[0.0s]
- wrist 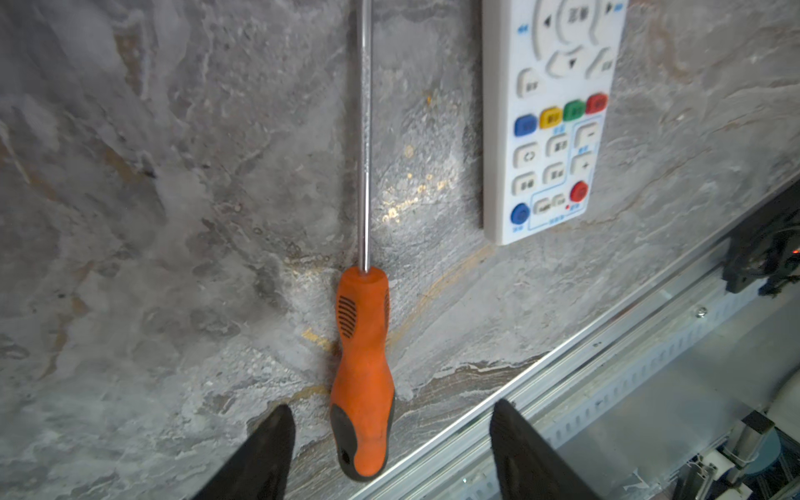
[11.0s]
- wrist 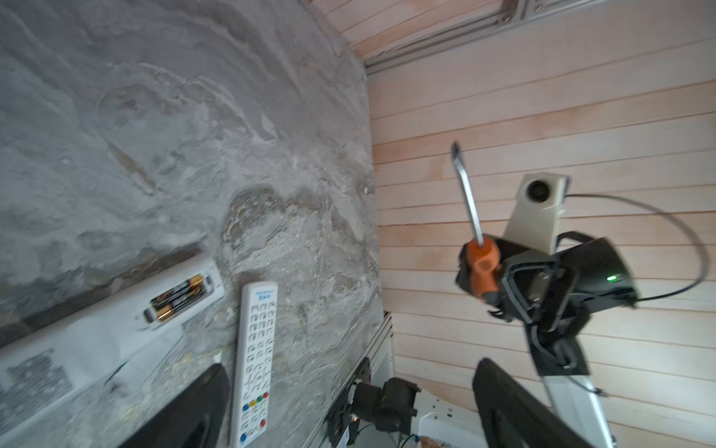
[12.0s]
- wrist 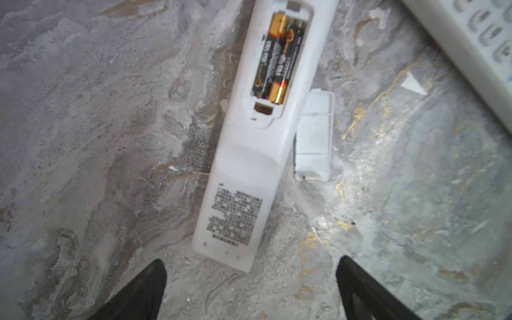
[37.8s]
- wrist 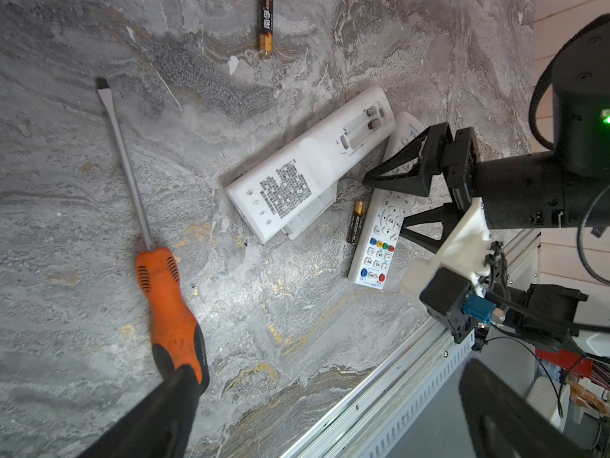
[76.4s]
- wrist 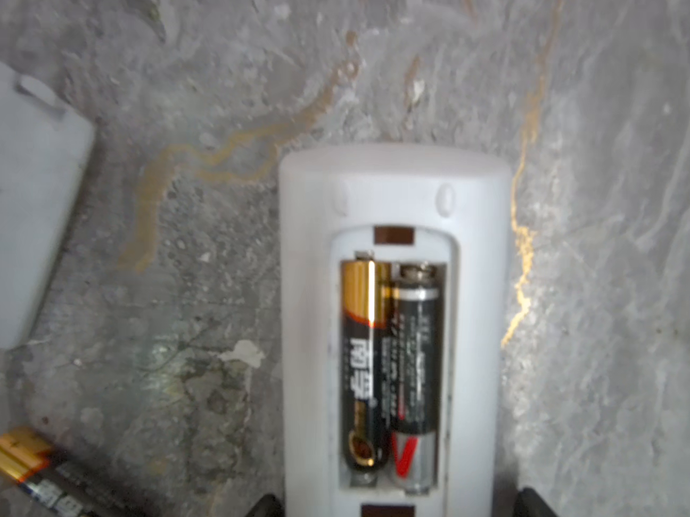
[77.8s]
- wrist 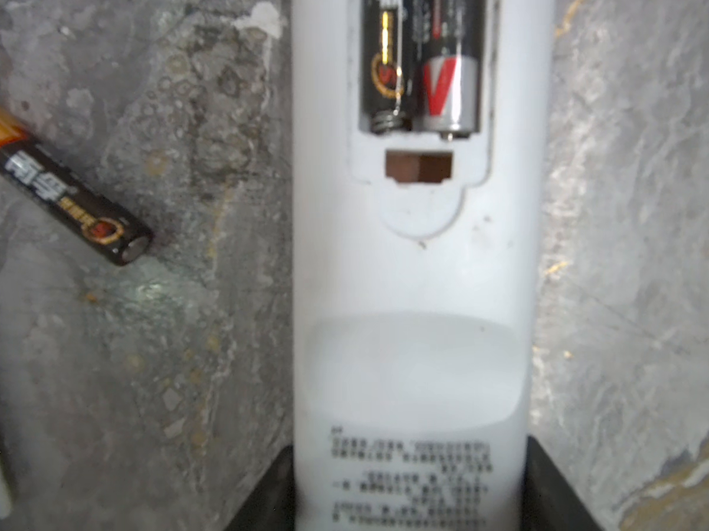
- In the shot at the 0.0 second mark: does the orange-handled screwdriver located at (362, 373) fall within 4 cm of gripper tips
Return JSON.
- {"value": true}
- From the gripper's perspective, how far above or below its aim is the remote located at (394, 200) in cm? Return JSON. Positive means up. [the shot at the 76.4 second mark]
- {"up_cm": 7.5}
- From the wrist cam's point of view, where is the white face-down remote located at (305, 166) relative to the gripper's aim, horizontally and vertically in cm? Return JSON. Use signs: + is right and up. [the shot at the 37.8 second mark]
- {"right_cm": -1.6, "up_cm": 2.2}
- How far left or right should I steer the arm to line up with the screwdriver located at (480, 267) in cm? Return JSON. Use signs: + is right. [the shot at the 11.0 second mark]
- {"right_cm": 11.8}
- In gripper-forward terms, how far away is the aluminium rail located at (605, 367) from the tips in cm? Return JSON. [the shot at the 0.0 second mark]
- {"value_cm": 11.0}
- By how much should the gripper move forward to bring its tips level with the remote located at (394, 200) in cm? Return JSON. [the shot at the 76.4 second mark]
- {"value_cm": 0.6}
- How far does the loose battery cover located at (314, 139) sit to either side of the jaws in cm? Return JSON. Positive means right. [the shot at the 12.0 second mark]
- {"right_cm": 4.8}
